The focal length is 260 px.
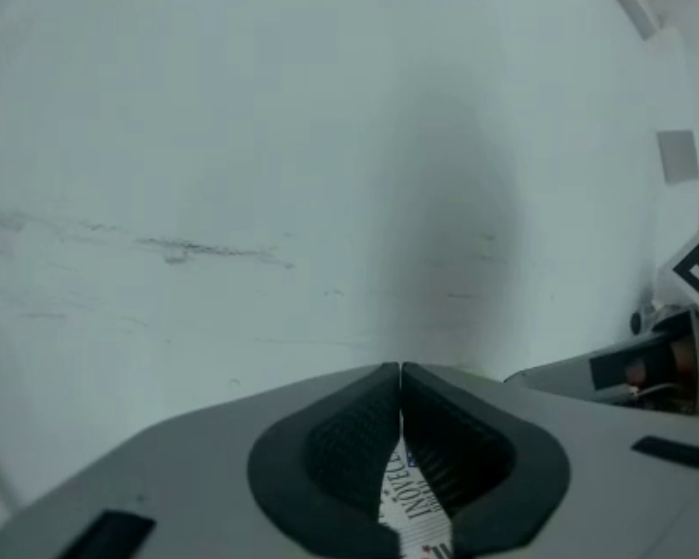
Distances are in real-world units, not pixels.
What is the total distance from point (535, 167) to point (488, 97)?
0.482ft

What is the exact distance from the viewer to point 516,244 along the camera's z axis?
36.1 centimetres

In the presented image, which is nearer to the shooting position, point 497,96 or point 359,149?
point 359,149

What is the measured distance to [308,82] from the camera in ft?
0.777

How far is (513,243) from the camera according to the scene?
359mm

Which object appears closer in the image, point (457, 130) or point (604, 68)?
point (457, 130)

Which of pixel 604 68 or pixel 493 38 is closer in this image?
pixel 493 38

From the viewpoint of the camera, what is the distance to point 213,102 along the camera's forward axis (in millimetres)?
221

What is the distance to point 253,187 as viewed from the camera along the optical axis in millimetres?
252

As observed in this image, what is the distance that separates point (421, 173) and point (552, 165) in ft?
0.957

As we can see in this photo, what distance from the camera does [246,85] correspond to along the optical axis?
22.4cm

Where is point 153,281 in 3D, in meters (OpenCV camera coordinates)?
(-0.203, 0.008, 0.249)

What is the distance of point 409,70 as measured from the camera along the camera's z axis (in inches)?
10.12

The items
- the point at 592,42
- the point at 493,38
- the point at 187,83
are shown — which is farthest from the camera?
the point at 592,42

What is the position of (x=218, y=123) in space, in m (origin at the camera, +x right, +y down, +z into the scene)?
(-0.139, -0.151, 0.228)

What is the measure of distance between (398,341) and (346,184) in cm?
20.7

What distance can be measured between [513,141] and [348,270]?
32.6cm

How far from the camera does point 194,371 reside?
0.279 m

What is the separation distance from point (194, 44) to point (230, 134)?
0.383ft

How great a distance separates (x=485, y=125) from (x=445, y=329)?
0.305 m

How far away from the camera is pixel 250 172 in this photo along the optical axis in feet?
0.814

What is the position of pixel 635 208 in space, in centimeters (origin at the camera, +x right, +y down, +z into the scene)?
(85.0, -17.6, 48.4)

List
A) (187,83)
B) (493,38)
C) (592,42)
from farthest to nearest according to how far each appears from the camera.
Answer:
1. (592,42)
2. (493,38)
3. (187,83)
